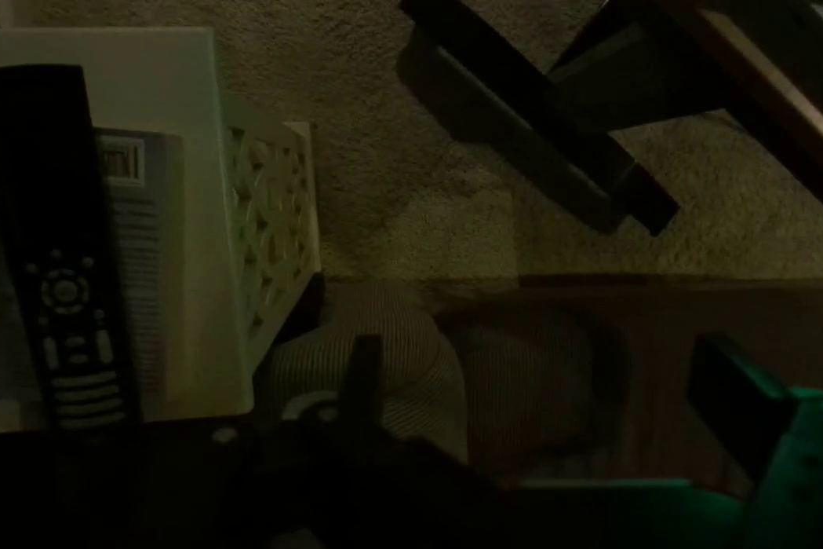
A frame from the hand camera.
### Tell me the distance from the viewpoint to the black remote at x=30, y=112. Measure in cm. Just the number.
31.4

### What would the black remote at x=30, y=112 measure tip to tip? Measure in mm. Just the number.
209

